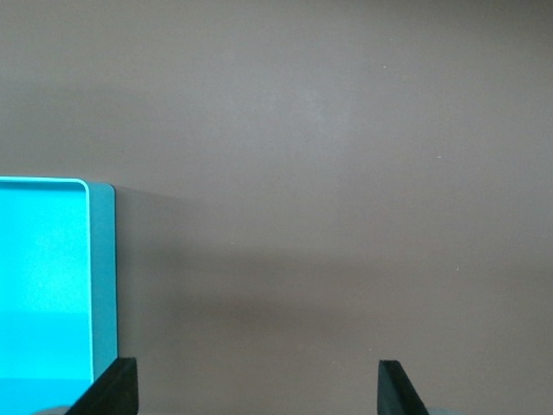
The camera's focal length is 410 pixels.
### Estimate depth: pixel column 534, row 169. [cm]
Measured from the camera, pixel column 534, row 169 is 59.7 cm away.

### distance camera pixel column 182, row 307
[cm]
The distance between the camera and pixel column 182, row 307 comes out to 61.7 cm.

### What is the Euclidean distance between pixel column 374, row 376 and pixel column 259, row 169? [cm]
distance from pixel column 374, row 376 to pixel column 259, row 169 is roughly 36.6 cm

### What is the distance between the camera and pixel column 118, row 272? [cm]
The depth of pixel column 118, row 272 is 61.3 cm.

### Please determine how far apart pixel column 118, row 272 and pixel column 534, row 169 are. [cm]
The segment joining pixel column 118, row 272 and pixel column 534, row 169 has a length of 64.2 cm.

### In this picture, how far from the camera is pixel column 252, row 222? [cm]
As far as I can tell, pixel column 252, row 222 is 60.6 cm from the camera.

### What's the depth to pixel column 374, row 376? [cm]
From the lens, pixel column 374, row 376 is about 62.4 cm away.

